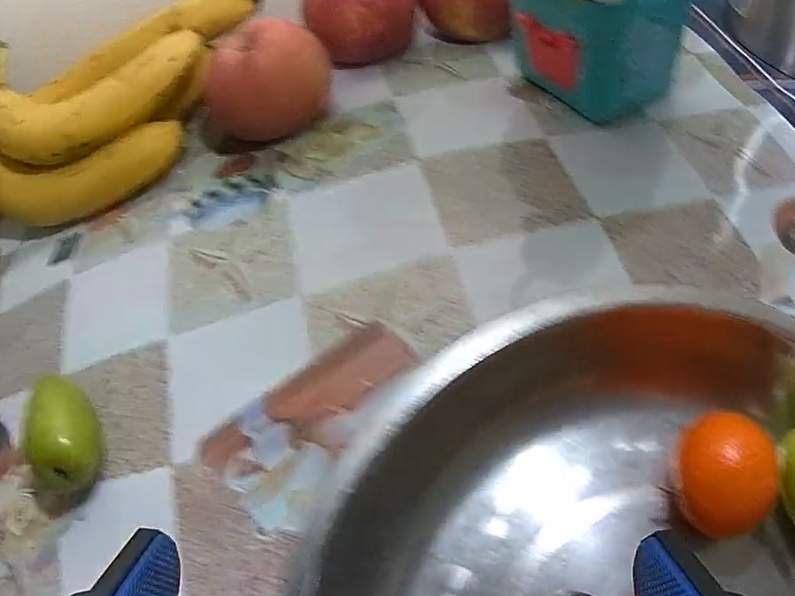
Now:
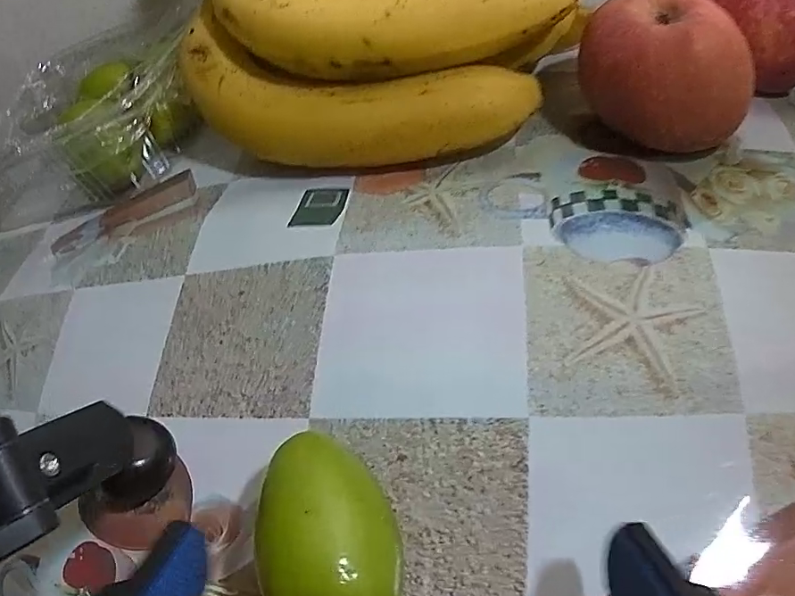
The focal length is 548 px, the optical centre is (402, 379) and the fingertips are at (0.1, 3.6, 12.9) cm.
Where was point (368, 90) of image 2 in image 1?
[80, 164]
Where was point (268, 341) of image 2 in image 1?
[40, 338]
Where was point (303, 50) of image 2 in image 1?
[34, 150]
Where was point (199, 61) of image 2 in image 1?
out of view
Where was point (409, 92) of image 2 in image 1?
[101, 158]
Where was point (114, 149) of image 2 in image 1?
out of view
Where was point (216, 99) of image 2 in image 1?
out of view
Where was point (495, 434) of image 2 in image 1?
[149, 351]
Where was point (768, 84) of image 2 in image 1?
[368, 55]
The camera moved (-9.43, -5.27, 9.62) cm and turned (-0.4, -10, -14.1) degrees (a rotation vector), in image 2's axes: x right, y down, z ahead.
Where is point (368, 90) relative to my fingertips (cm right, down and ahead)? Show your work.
Match in image 1: (80, 164)
Lens distortion: too large to triangulate
Estimated depth ≈ 19.5 cm
Right of the camera ≈ -1.3 cm
Down from the camera ≈ -11.4 cm
Offset = (right, down, depth) - fingertips = (-1.3, -11.4, 19.5) - (0.1, 3.6, 12.9) = (-1.4, -15.0, 6.6) cm
Is that point where the fingertips would close? no
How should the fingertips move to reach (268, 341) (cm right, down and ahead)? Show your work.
Match in image 1: (40, 338)
Lens distortion: too large to triangulate
Estimated depth ≈ 18.5 cm
Right of the camera = (x - centre x) · depth / focal length = (268 - 402) · 18.5 / 548 = -4.5 cm
Down from the camera = (y - centre y) · depth / focal length = (341 - 379) · 18.5 / 548 = -1.3 cm
Offset = (right, down, depth) - fingertips = (-4.5, -1.3, 18.5) - (0.1, 3.6, 12.9) = (-4.6, -4.9, 5.6) cm
Is that point where the fingertips would close? no
